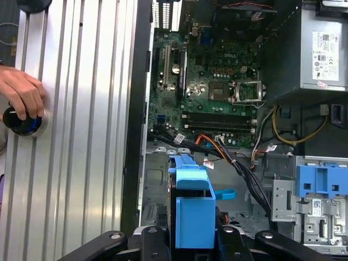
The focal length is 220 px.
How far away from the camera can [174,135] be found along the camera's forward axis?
0.40 m

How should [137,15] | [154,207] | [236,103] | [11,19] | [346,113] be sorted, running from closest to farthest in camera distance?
[137,15] → [346,113] → [154,207] → [236,103] → [11,19]

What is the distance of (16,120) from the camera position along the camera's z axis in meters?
0.42

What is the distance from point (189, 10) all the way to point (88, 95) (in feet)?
0.90

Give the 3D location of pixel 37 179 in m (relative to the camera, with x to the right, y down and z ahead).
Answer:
(-0.290, 0.100, 0.460)

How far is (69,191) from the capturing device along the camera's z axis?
0.46m

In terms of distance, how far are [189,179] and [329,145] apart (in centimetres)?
38.0

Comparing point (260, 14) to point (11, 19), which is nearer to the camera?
point (260, 14)

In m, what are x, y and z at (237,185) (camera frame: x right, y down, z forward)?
(0.145, 0.117, 0.478)

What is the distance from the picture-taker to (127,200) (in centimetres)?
29.4

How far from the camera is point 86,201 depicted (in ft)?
1.52

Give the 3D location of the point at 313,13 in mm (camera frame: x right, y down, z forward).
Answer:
(225, -192, 342)

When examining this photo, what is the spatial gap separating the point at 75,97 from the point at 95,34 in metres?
0.15

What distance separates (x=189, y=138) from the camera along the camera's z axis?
0.46m

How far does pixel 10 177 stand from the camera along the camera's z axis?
457 mm

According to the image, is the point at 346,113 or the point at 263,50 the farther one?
the point at 263,50

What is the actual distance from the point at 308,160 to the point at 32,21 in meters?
0.62

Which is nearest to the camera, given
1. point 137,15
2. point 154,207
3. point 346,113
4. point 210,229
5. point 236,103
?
point 210,229

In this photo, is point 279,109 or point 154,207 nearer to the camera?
point 154,207

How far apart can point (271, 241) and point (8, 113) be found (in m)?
0.49

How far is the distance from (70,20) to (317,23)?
49.6 cm

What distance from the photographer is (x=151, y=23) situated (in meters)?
0.32

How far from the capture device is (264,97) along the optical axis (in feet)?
1.47
